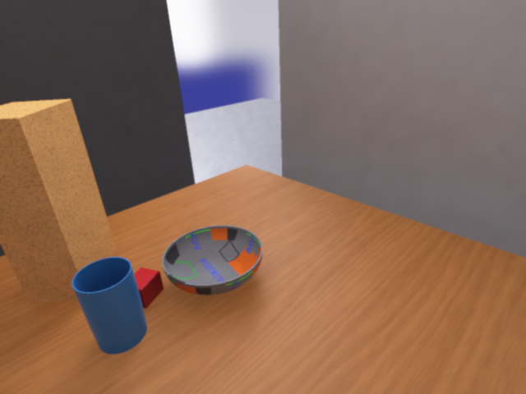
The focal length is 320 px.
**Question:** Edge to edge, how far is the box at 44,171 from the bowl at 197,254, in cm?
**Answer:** 9.0

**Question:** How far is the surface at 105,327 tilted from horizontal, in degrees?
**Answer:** 89

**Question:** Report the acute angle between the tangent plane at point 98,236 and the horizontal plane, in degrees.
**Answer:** 90

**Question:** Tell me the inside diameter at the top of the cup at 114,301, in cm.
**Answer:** 4.9

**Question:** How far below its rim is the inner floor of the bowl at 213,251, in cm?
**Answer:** 3.3

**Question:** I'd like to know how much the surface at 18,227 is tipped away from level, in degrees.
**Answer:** 90

